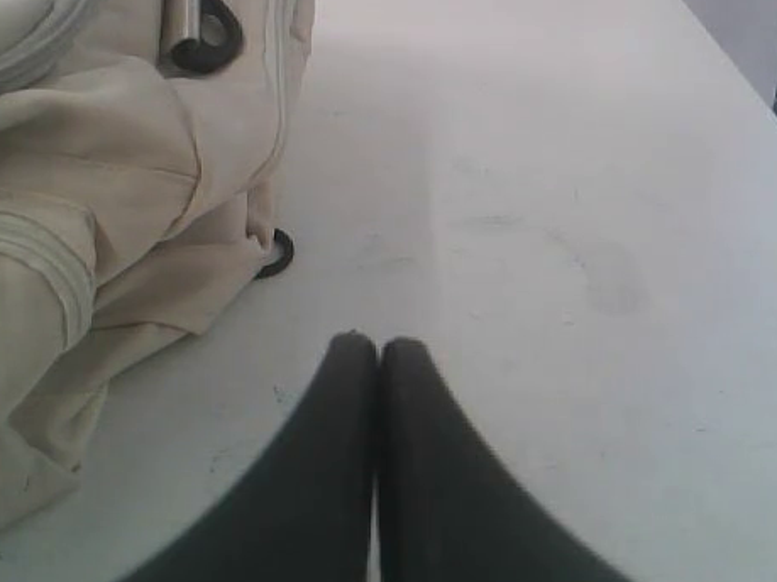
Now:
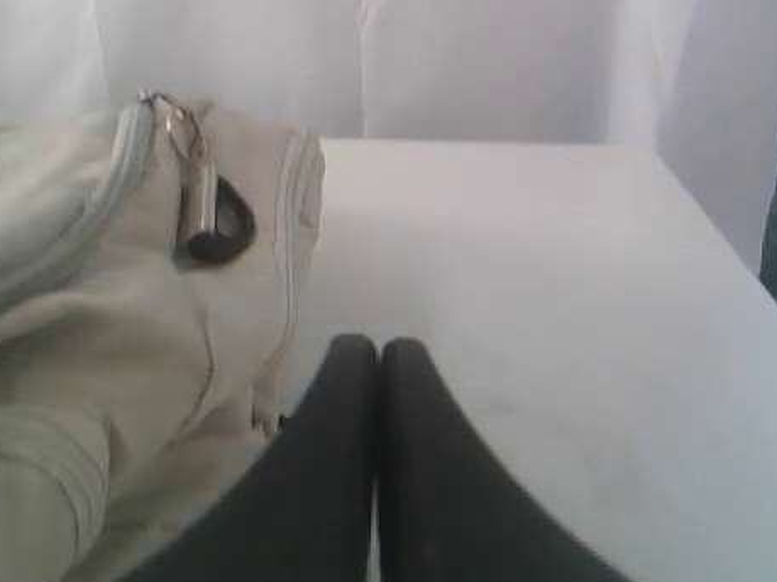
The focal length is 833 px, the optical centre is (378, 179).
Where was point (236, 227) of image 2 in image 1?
[222, 37]
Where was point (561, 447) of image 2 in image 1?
[554, 267]
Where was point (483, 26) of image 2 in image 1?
out of view
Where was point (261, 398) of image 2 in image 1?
[255, 211]
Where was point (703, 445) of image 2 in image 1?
[697, 266]
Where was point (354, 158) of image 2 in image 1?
out of view
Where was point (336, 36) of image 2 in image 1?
out of view
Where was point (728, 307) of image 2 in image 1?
[730, 136]
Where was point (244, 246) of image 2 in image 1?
[232, 55]
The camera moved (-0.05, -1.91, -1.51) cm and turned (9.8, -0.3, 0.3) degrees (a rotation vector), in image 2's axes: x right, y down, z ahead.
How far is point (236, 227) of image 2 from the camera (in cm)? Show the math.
Match in image 1: (222, 37)
Lens distortion: small
Corrected for the turn = (222, 37) rotated by (-9.8, 0.3, -0.3) degrees = (228, 182)
Shift in y = 182 - 227 = -45 px
Pixels from centre = 182 - 179 = 3 px
Depth = (focal length · move down - pixels from centre · move ahead) / shift = (833 · (-1.91) - 3 · (-1.51)) / (-45) = (-1591.03 - (-4.53)) / (-45) = -1586.5 / (-45) = 35.3 cm
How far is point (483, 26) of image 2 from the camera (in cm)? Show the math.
Match in image 1: out of view, so can't triangulate
Depth ≈ 77.6 cm
